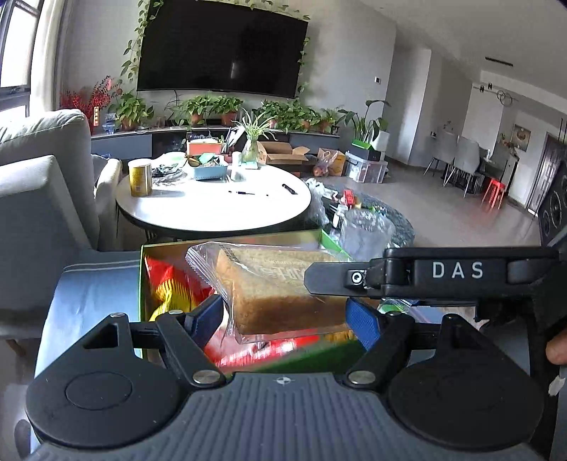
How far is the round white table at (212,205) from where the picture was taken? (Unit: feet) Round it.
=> 3 feet.
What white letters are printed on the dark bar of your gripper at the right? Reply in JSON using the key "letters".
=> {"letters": "DANA"}
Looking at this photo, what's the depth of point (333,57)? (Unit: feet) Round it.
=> 8 feet.
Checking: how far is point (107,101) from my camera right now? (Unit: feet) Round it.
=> 5 feet.
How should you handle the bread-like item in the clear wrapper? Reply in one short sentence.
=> Grip it gently so it doesn't get squashed and the wrapper doesn't tear.
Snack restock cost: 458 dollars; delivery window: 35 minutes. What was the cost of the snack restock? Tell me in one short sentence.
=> The snack restock cost 458 dollars.
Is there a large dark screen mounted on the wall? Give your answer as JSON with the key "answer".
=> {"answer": "yes"}
